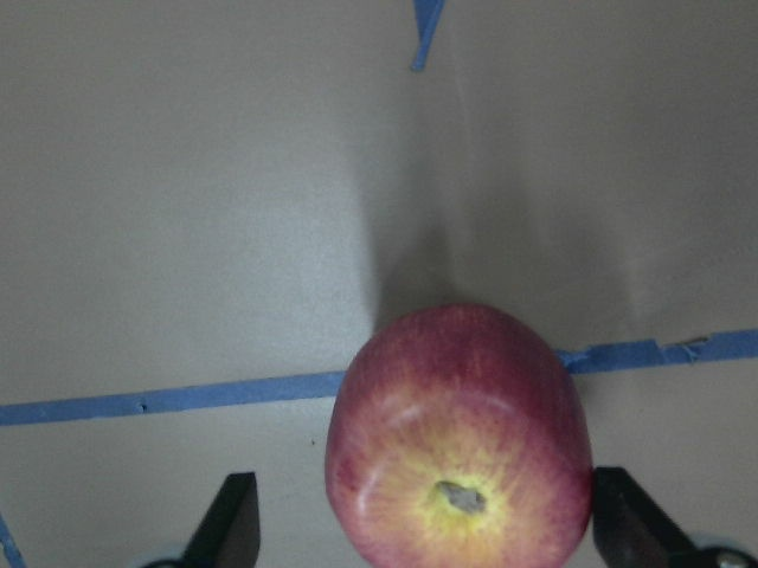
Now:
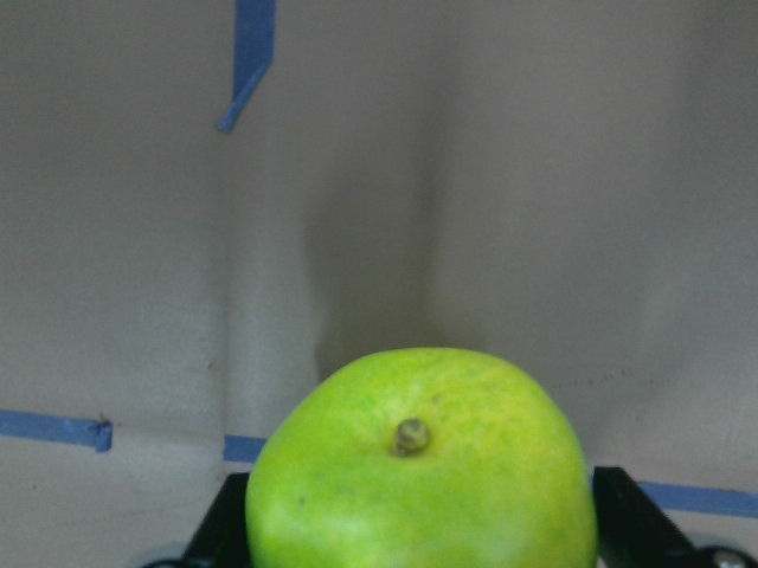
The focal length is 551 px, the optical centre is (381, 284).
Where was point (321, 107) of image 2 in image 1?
[501, 18]
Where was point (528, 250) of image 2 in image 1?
[740, 92]
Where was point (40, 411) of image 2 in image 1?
[306, 371]
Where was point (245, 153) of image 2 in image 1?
[440, 84]
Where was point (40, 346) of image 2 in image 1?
[297, 312]
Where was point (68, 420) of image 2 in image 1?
[330, 375]
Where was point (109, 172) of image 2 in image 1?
[327, 140]
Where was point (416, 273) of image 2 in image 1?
[626, 151]
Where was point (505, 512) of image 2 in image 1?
out of view
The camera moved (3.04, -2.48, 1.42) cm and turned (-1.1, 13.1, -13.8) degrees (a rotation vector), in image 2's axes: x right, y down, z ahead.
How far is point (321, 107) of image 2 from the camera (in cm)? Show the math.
Same point in image 1: (501, 18)
Lens distortion: small
Without the rotation = (501, 18) rotated by (1.1, -13.1, 13.8) degrees = (434, 35)
Shift in x = 434 − 321 = 113 px
Pixels from centre = 434 − 381 = 53 px
Depth = (focal length × move right − pixels from centre × move ahead) / shift = (551 × 3.04 − 53 × 1.42) / 113 = (1675.04 − 75.26) / 113 = 1599.78 / 113 = 14.2 cm
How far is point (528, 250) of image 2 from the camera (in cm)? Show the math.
Same point in image 1: (740, 92)
Lens distortion: small
Without the rotation = (740, 92) rotated by (1.1, -13.1, 13.8) degrees = (615, 170)
Shift in x = 615 − 528 = 87 px
Pixels from centre = 615 − 381 = 234 px
Depth = (focal length × move right − pixels from centre × move ahead) / shift = (551 × 3.04 − 234 × 1.42) / 87 = (1675.04 − 332.28) / 87 = 1342.76 / 87 = 15.4 cm
